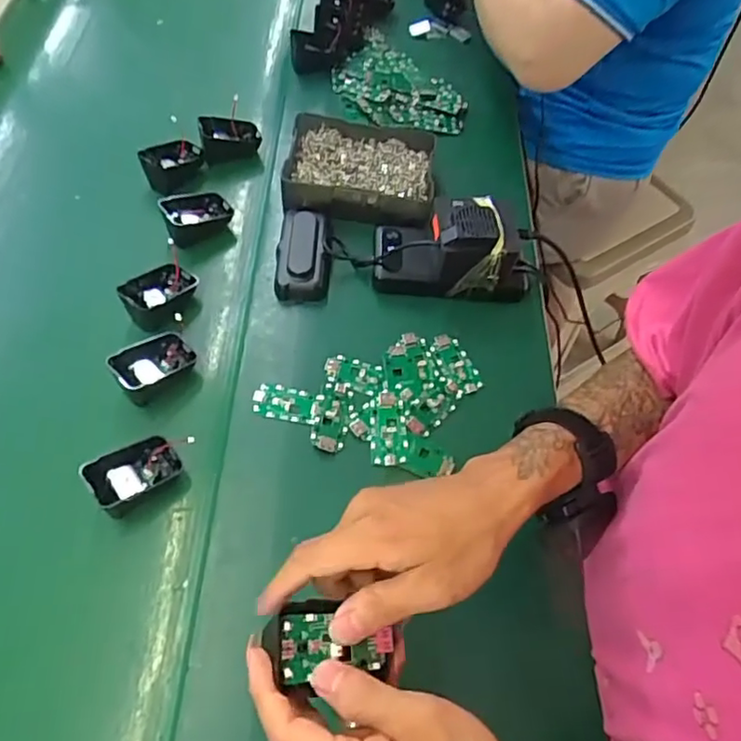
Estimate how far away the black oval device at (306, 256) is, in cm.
60.2
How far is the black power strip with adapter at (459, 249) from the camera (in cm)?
59.1
